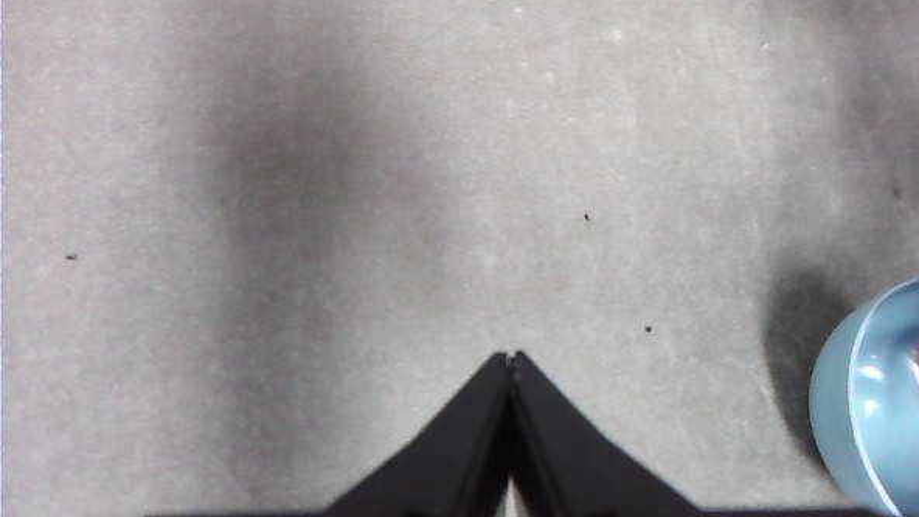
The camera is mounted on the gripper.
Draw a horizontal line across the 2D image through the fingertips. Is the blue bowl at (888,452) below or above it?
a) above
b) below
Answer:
b
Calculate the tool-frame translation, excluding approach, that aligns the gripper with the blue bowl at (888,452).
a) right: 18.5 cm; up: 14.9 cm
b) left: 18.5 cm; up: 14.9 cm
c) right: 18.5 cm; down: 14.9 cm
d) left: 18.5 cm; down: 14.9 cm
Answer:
c
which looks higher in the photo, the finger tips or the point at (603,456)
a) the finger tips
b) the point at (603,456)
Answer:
a
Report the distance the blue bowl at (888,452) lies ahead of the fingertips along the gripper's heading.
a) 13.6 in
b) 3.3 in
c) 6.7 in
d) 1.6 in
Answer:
c
